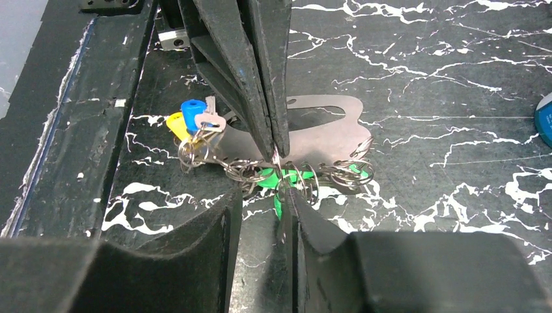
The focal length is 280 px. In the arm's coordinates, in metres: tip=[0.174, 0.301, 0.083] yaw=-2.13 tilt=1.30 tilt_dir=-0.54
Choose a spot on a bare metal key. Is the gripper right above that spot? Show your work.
Bare metal key: pixel (209, 117)
Where the gripper would land: (271, 220)
Offset right in the picture: about -0.044 m
Offset up in the picture: about 0.070 m
Picture right, in the arm's axes = (cos(yaw), sin(yaw)) = (cos(-2.13), sin(-2.13)) = (-0.531, -0.848)
Picture up, in the arm's axes = (-sin(yaw), cos(yaw)) = (0.848, -0.531)
Move = offset right * picture right + offset up * picture up = -0.044 * (-0.531, -0.848) + 0.070 * (0.848, -0.531) = (0.083, 0.000) m
Target = tip + move = (0.174, 0.301) + (0.083, 0.000) = (0.257, 0.301) m
Distance to move = sqrt(0.083^2 + 0.000^2) = 0.083 m
Lined up (within 0.02 m)? 0.083 >= 0.02, so no
